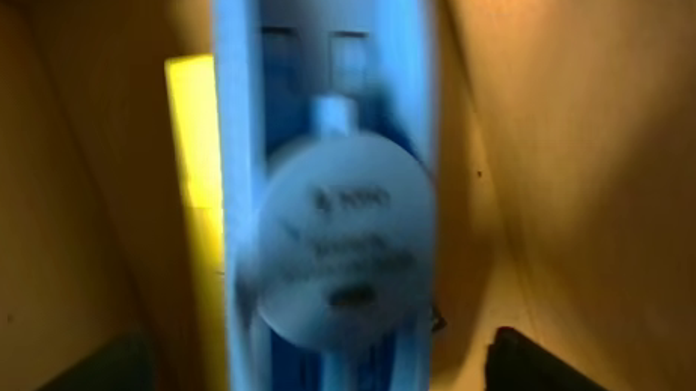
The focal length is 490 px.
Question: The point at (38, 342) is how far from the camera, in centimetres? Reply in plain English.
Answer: The distance from the camera to the point at (38, 342) is 11.7 centimetres.

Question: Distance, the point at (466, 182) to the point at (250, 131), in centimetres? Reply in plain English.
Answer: As the crow flies, the point at (466, 182) to the point at (250, 131) is 8.8 centimetres.

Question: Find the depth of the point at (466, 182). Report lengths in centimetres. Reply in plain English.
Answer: Along the camera's viewing axis, the point at (466, 182) is 16.4 centimetres out.

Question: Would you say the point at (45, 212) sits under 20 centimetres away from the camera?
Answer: Yes

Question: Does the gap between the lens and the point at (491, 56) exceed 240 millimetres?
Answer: No

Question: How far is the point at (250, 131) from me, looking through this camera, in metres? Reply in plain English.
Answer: Seen from the camera, the point at (250, 131) lies at a depth of 0.099 metres.

